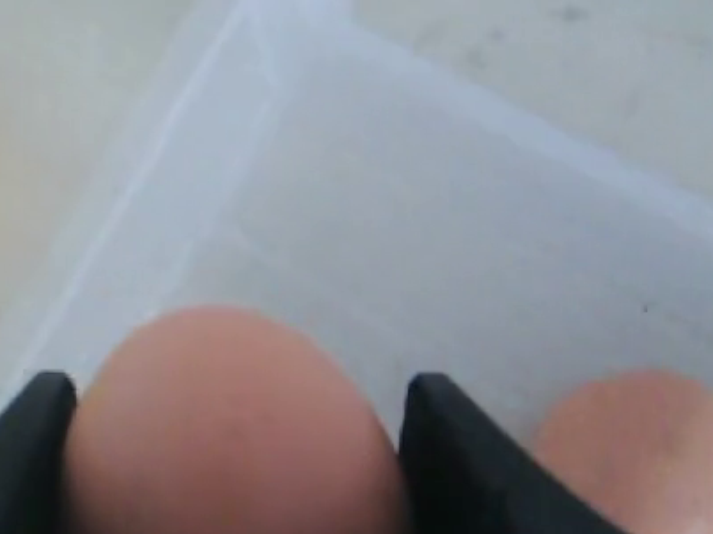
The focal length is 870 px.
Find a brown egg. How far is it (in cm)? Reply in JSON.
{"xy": [240, 524], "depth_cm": 8.8}
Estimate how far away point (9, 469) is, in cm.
9.1
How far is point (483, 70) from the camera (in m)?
0.236
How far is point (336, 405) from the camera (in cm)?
10.1
